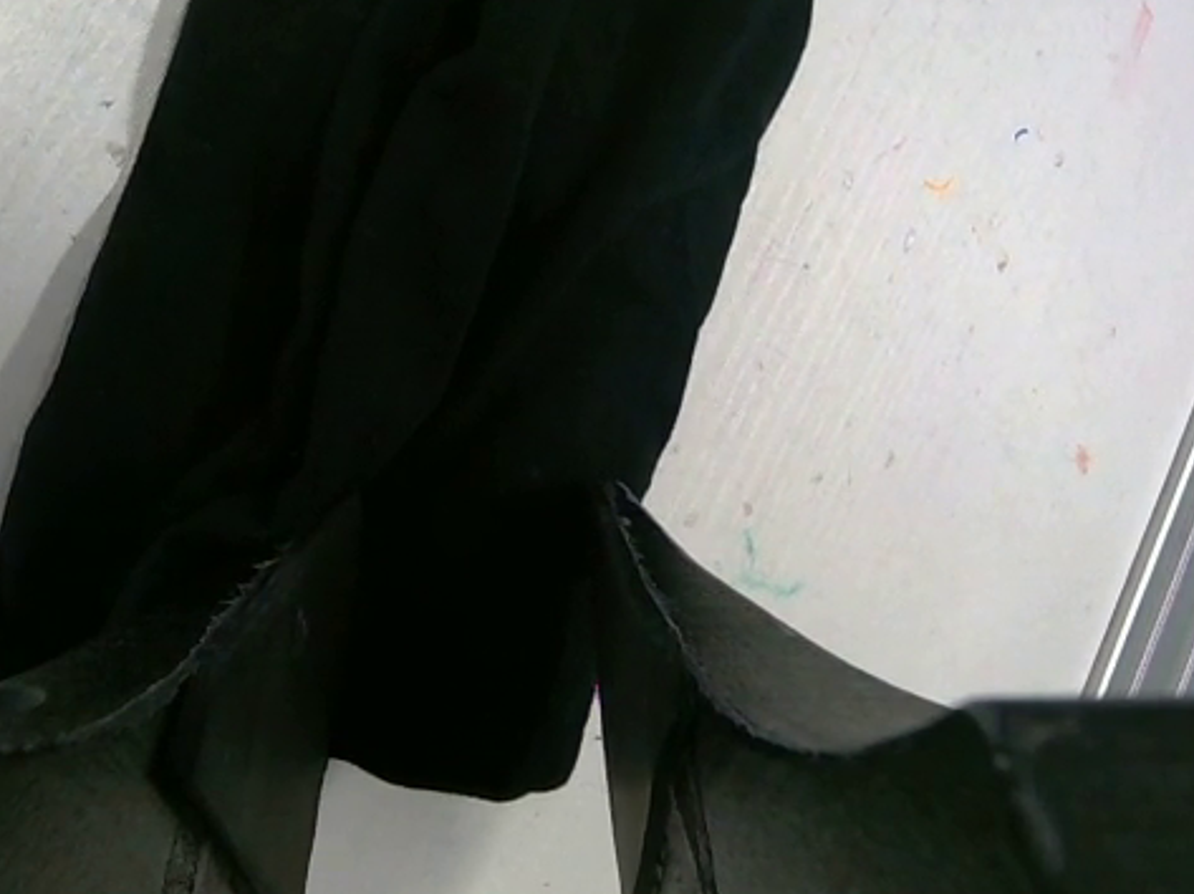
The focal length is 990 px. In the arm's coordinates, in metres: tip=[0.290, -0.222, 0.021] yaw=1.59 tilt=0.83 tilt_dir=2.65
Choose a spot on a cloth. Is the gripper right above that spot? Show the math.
Cloth: pixel (405, 274)
Going straight down, the gripper lands at: (472, 496)
Gap right in the image ≈ -0.009 m
Gap up in the image ≈ 0.034 m
Image right, in the arm's axes = (cos(yaw), sin(yaw)) = (cos(1.59), sin(1.59)) = (-0.019, 1.000)
Image up, in the arm's axes = (-sin(yaw), cos(yaw)) = (-1.000, -0.019)
Move = gap right × image right + gap up × image up = -0.009 × (-0.019, 1.000) + 0.034 × (-1.000, -0.019) = (-0.034, -0.010) m
Target = tip + move = (0.290, -0.222) + (-0.034, -0.010) = (0.256, -0.232) m
Length of the move = √((-0.034)² + (-0.010)²) = 0.035 m
Lined up (within 0.02 m)? 0.035 ≥ 0.02, so no
